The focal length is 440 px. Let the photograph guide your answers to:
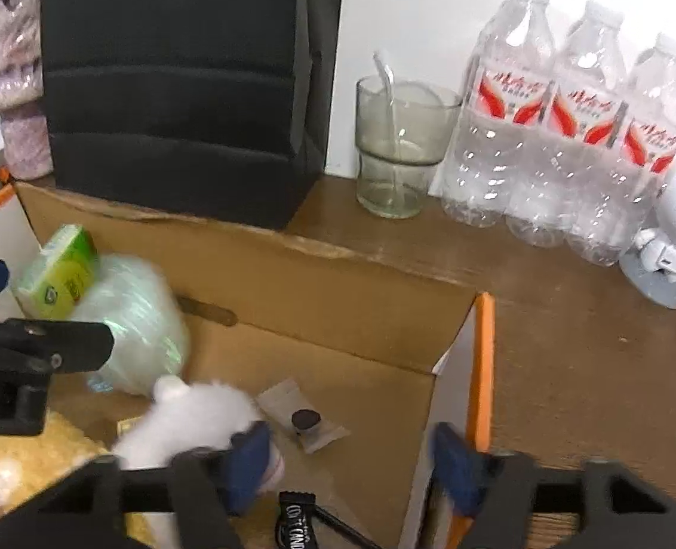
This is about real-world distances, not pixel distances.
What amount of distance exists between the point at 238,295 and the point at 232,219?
12.6cm

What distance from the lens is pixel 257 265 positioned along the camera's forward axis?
24.0 centimetres

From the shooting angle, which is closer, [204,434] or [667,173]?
[204,434]

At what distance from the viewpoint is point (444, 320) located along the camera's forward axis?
22.5cm

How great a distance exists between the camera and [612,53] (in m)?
0.27

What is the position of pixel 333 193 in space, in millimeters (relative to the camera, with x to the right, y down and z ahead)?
(-4, -76, 413)

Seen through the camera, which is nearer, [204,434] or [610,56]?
[204,434]

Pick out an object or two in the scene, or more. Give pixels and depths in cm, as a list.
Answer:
- bench [591,348]: 28.6 cm

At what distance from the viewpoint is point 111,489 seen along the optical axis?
0.07 metres

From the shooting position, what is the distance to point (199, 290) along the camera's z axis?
0.880ft

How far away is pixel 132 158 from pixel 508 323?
334 millimetres

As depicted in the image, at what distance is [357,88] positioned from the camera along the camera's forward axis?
0.35m

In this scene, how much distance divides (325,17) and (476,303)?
253 mm

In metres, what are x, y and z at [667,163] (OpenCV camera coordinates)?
(0.273, -0.103, 0.290)

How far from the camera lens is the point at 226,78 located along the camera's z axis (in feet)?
0.96

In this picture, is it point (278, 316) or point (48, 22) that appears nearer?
point (278, 316)

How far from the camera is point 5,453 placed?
0.436 ft
